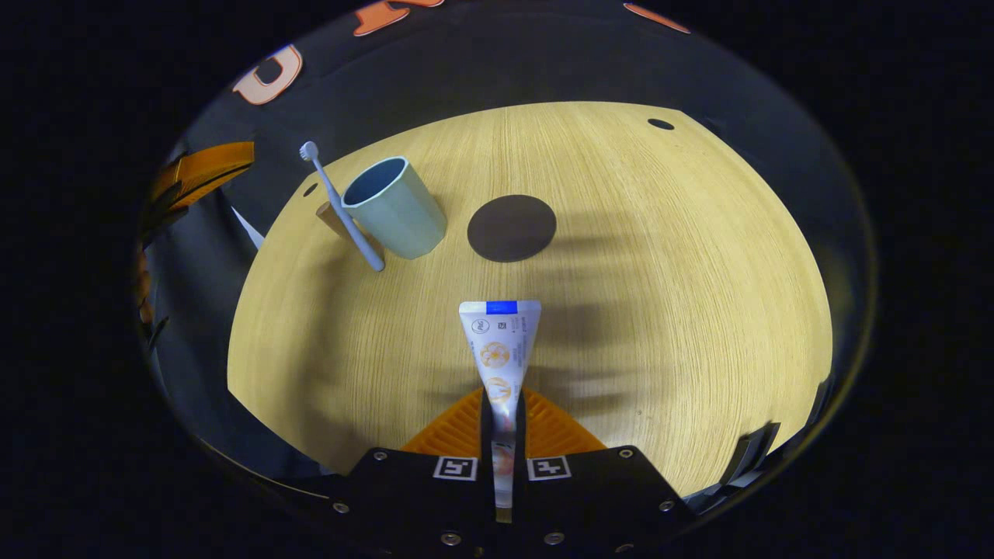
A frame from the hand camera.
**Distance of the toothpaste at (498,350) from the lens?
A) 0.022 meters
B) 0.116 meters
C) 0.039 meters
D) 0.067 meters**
B

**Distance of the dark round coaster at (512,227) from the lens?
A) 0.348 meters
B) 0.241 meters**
B

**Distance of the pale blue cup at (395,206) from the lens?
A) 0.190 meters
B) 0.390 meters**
A

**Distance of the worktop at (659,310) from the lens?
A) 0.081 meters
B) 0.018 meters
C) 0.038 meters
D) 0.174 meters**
D

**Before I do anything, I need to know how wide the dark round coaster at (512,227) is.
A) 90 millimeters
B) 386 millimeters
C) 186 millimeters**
A

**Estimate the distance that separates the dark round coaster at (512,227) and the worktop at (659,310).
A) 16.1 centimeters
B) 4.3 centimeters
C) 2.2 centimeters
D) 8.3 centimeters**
A

